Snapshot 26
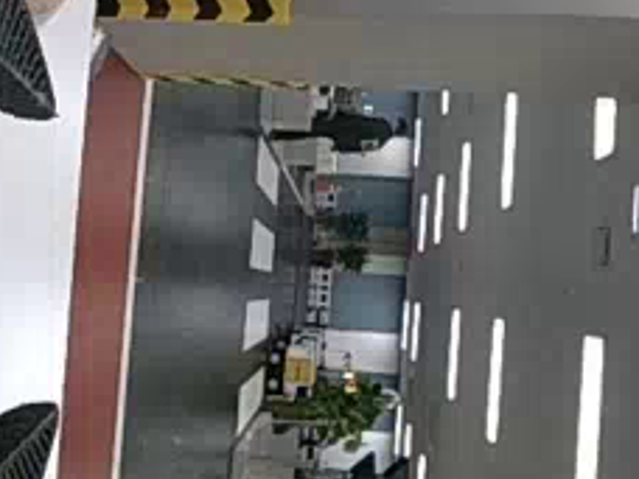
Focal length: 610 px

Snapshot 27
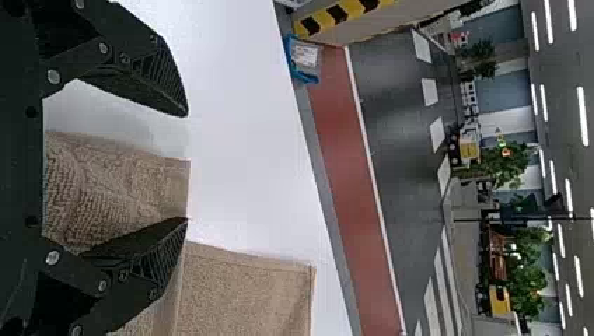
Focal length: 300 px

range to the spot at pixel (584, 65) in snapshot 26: 2.49 meters
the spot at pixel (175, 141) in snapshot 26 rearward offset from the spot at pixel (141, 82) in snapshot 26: 0.62 meters
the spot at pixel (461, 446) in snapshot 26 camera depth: 7.66 meters
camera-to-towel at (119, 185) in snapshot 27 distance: 0.17 meters
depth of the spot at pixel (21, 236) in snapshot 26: 0.49 meters
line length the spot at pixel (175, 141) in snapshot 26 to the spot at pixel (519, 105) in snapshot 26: 4.04 meters
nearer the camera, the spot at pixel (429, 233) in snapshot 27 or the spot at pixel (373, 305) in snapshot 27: The spot at pixel (373, 305) in snapshot 27
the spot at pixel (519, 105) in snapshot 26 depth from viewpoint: 6.37 meters
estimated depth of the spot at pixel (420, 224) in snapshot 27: 4.29 meters
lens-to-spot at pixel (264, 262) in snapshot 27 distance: 0.25 meters
